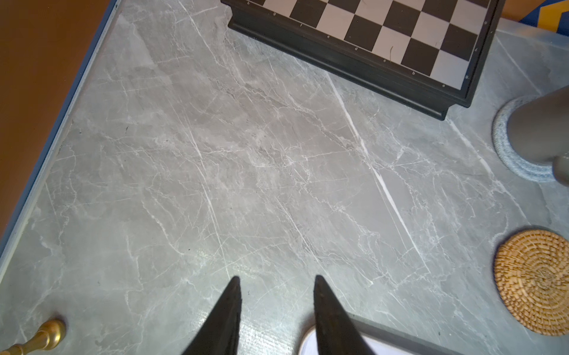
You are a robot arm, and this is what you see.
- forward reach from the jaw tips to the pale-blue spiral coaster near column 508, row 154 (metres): 0.167
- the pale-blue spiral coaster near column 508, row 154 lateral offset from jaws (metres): right by 0.284
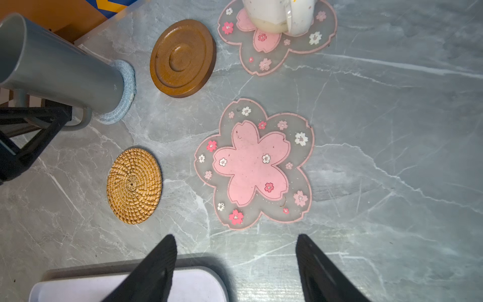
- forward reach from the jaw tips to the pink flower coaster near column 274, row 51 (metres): 0.182
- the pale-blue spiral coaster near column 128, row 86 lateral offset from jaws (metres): left by 0.183
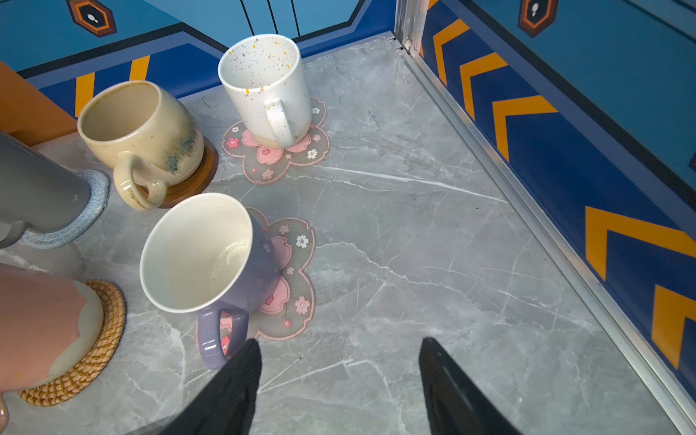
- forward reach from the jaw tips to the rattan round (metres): 0.101
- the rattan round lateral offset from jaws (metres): left by 0.240
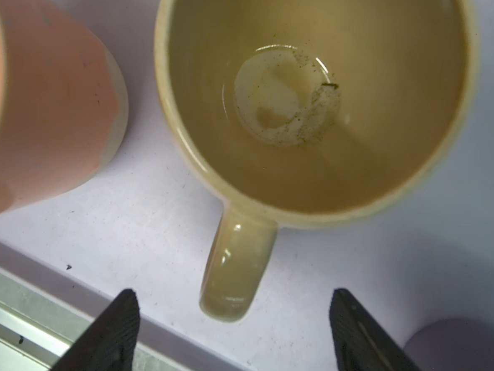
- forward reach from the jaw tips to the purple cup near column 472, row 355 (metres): 0.015
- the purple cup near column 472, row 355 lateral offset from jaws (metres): right by 0.110
